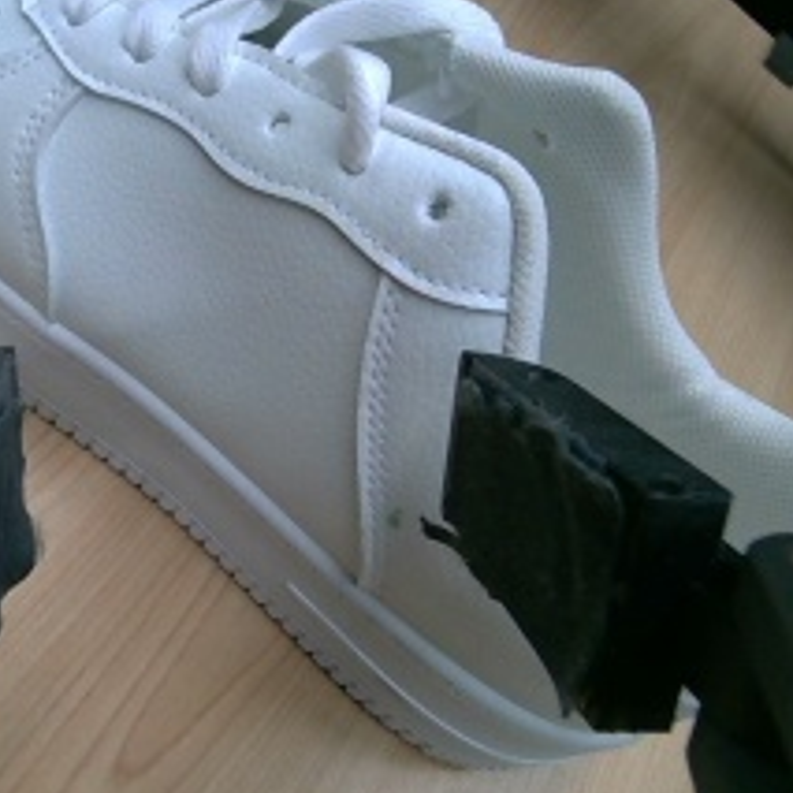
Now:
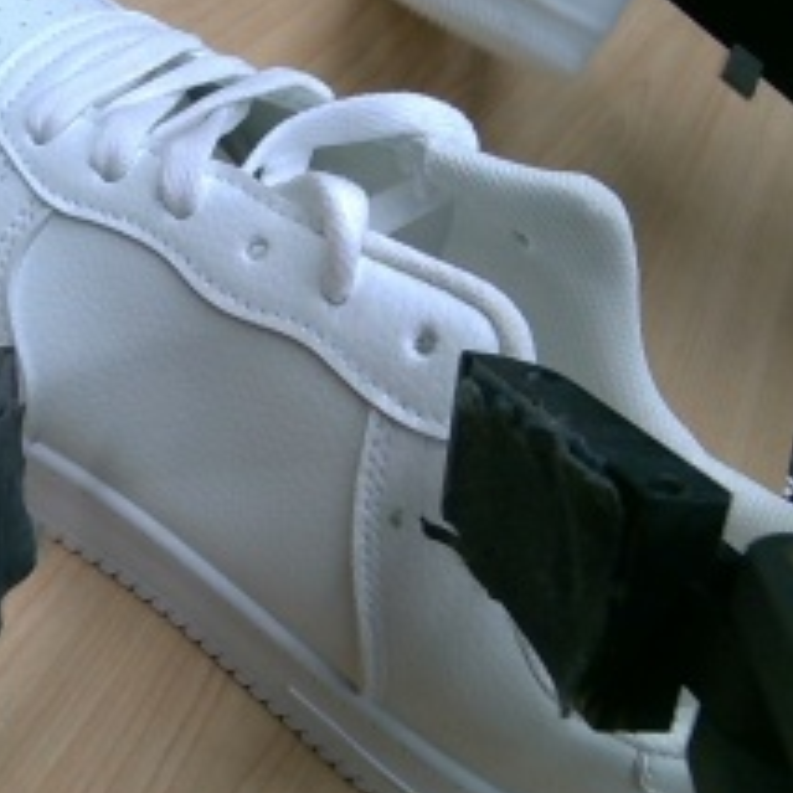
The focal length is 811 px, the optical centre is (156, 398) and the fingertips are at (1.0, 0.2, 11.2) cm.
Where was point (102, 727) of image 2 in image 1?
[103, 613]
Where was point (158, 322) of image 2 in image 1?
[178, 198]
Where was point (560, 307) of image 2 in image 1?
[577, 205]
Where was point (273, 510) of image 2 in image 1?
[282, 387]
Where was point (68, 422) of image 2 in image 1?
[88, 301]
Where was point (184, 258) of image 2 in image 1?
[208, 134]
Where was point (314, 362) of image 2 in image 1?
[329, 231]
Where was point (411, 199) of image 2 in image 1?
[435, 99]
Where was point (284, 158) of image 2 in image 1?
[311, 49]
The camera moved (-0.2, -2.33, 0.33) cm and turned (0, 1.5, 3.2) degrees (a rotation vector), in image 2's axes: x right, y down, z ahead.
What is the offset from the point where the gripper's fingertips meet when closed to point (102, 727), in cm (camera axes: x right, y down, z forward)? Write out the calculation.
In image 1: (103, 613)
Lens distortion: small
Corrected for the turn = (103, 613) rotated by (0, -1.5, -3.2) degrees = (94, 617)
Shift in y = 617 − 727 = -110 px
Pixels from centre = 617 − 398 = 219 px
Depth = (focal length × move down − pixels from centre × move ahead) ÷ shift = (811 × (-2.33) − 219 × 0.33) ÷ (-110) = (-1889.63 − 72.27) ÷ (-110) = -1961.9 ÷ (-110) = 17.8 cm
Right of the camera = (x − centre x) × depth ÷ focal length = (102 − 156) × 17.8 ÷ 811 = -1.2 cm
Down from the camera = (y − centre y) × depth ÷ focal length = (727 − 398) × 17.8 ÷ 811 = 7.2 cm
From the fingertips = (right, down, depth) − fingertips = (-1.2, 7.2, 17.8) − (1.0, 0.2, 11.2) = (-2.2, 7.0, 6.6) cm
Between the fingers? no
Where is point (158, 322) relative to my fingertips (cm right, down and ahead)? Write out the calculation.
In image 1: (178, 198)
Lens distortion: small
Corrected for the turn = (178, 198) rotated by (0, -1.5, -3.2) degrees = (146, 198)
Shift in y = 198 − 322 = -124 px
Pixels from centre = 198 − 398 = -200 px
Depth = (focal length × move down − pixels from centre × move ahead) ÷ shift = (811 × (-2.33) − (-200) × 0.33) ÷ (-124) = (-1889.63 − (-66)) ÷ (-124) = -1823.63 ÷ (-124) = 14.7 cm
Right of the camera = (x − centre x) × depth ÷ focal length = (158 − 156) × 14.7 ÷ 811 = 0.0 cm
Down from the camera = (y − centre y) × depth ÷ focal length = (322 − 398) × 14.7 ÷ 811 = -1.4 cm
From the fingertips = (right, down, depth) − fingertips = (0.0, -1.4, 14.7) − (1.0, 0.2, 11.2) = (-1.0, -1.6, 3.5) cm
Between the fingers? no
